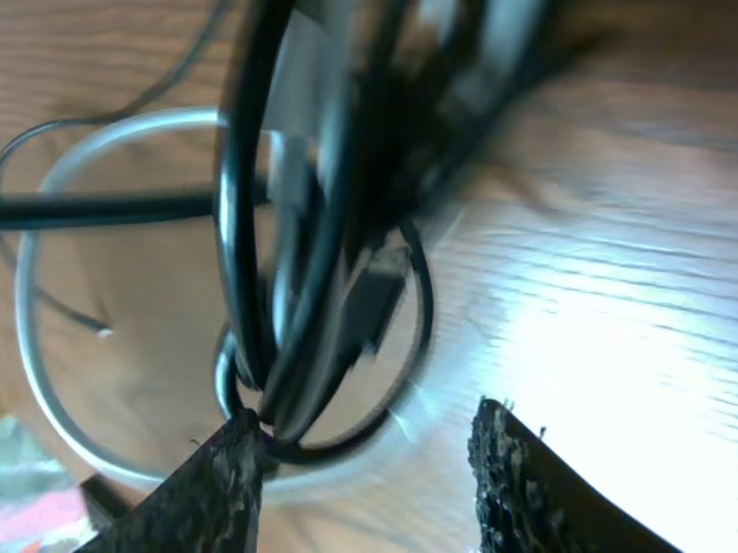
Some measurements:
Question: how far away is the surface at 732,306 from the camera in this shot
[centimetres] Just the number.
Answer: 13.5

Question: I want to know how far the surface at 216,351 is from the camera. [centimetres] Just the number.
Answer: 30.9

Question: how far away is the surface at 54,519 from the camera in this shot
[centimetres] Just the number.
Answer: 92.8

